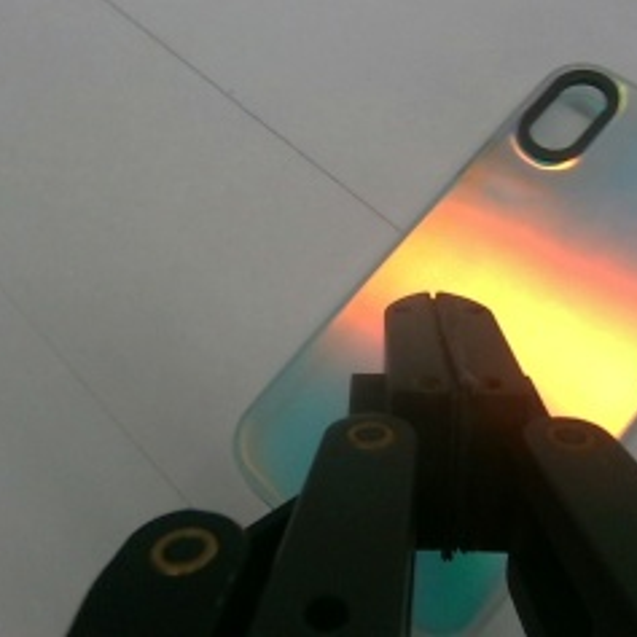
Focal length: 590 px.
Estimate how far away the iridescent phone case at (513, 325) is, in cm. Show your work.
Real size ≈ 7.5 cm
Edges: (409, 231), (627, 427)
Size in the image = √((627 - 409)² + (427 - 231)²) = 293 px
Depth = focal length · real size / size in the image = 590 · 7.5 / 293 = 15.1 cm
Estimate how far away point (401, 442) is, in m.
0.071
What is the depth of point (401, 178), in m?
0.169
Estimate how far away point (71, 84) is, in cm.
19.6
